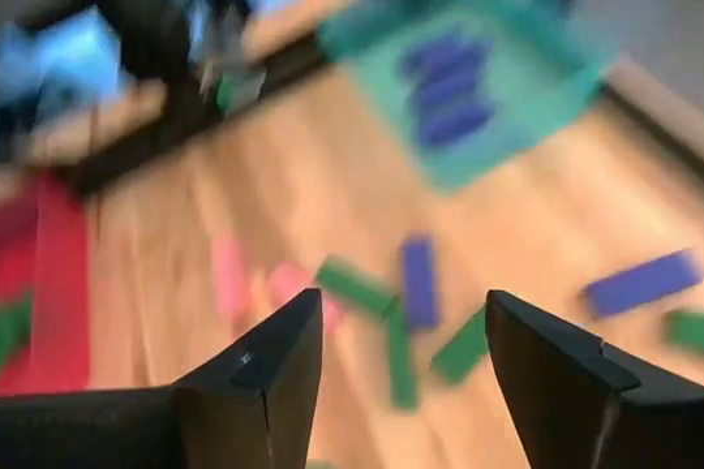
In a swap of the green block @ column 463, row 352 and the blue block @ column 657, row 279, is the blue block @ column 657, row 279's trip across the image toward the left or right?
left
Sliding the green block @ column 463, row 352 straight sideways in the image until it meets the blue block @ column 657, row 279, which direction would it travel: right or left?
right
